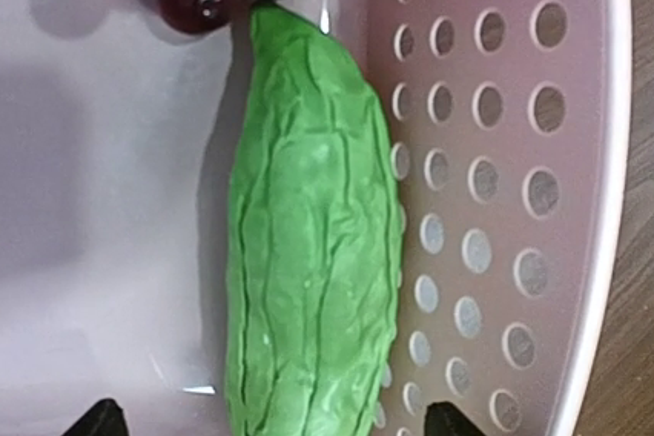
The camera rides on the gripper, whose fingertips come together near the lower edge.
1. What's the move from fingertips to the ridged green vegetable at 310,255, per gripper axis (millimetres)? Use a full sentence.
The move that takes the tool tip to the ridged green vegetable at 310,255, in its own frame, is 7 mm to the right, 27 mm up and 24 mm forward.
